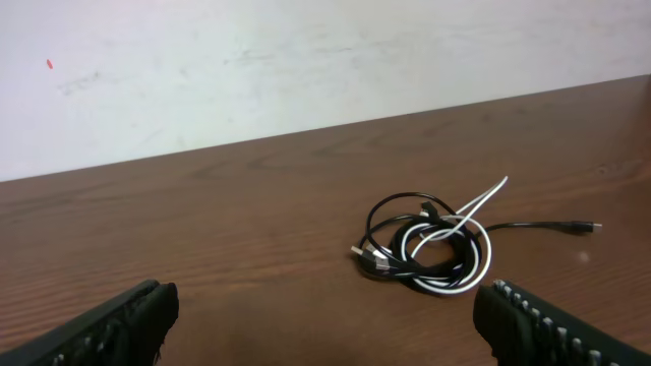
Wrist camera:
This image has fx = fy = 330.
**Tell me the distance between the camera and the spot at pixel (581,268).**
31.2 centimeters

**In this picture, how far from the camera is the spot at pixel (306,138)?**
60.1 centimeters

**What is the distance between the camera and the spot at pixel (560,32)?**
69.0 centimeters

